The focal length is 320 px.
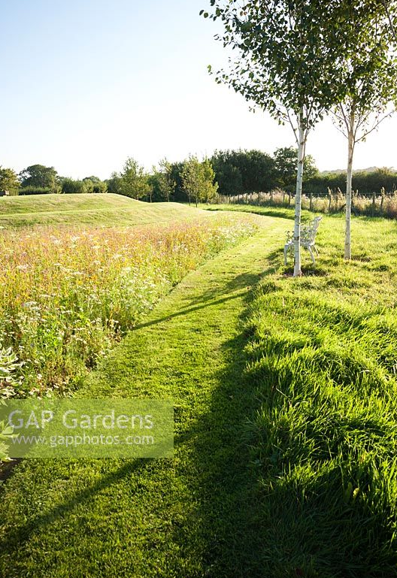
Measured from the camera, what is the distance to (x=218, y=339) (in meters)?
5.56

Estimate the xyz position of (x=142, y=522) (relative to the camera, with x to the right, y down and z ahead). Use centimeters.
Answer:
(-43, 181, 252)

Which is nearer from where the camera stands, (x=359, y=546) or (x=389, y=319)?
(x=359, y=546)

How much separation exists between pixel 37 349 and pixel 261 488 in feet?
10.8

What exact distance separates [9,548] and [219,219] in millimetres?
19074

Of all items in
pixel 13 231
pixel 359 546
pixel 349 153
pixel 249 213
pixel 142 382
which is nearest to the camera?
pixel 359 546

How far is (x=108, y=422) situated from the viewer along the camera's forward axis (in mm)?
3703

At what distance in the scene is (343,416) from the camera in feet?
9.86

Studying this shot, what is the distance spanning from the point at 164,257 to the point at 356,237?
8.25m

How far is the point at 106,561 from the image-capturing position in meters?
2.26

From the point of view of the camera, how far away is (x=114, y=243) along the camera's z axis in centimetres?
952

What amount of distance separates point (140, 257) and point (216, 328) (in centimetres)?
382

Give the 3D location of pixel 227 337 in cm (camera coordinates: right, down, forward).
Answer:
(50, 83, 561)

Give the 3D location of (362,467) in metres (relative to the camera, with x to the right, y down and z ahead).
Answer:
(1.25, 1.36, 2.46)

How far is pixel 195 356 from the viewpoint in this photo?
198 inches

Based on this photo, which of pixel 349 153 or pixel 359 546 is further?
pixel 349 153

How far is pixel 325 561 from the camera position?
206 centimetres

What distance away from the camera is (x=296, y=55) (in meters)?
7.02

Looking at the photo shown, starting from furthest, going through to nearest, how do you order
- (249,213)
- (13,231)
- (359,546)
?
(249,213), (13,231), (359,546)

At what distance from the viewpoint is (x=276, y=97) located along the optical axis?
767cm

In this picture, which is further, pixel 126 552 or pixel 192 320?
pixel 192 320

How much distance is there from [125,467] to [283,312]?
375 cm

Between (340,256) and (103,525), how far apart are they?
9954mm
